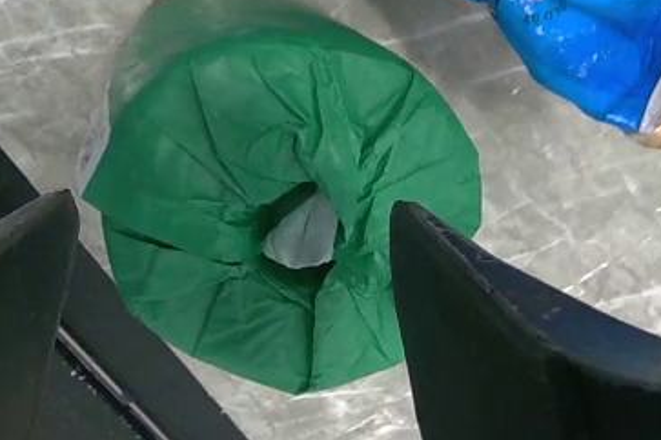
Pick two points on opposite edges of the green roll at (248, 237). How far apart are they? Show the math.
Actual size ≈ 10.6 cm
Edges: (191, 352), (352, 30)
Size in pixels = √((352 - 191)² + (352 - 30)²) = 360 px
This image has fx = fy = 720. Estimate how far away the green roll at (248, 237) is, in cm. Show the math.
Depth = focal length × actual size / size in pixels = 720 × 10.6 / 360 = 21.2 cm
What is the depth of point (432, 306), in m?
0.113
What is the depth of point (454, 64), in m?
0.323
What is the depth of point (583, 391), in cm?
6.0
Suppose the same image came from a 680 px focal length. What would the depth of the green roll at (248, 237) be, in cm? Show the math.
Depth = focal length × actual size / size in pixels = 680 × 10.6 / 360 = 20.0 cm
